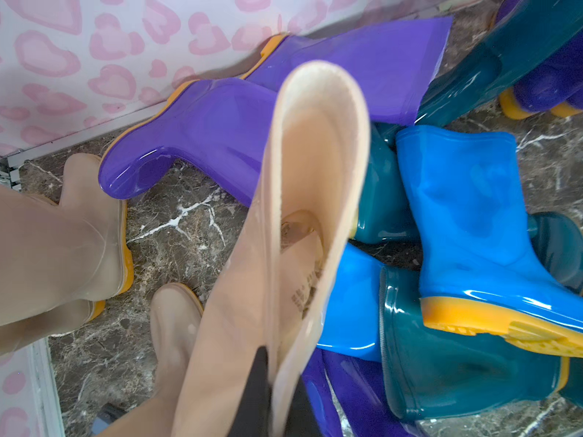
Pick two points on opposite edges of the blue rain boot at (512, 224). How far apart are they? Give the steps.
True span ~ 27.4 cm
Edge pixels: (498, 133), (533, 351)
Span in the image = sqrt((533 - 498)**2 + (351 - 133)**2) = 221 px
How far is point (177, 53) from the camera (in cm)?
41.6
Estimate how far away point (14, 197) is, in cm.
25.8
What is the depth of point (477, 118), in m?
0.461
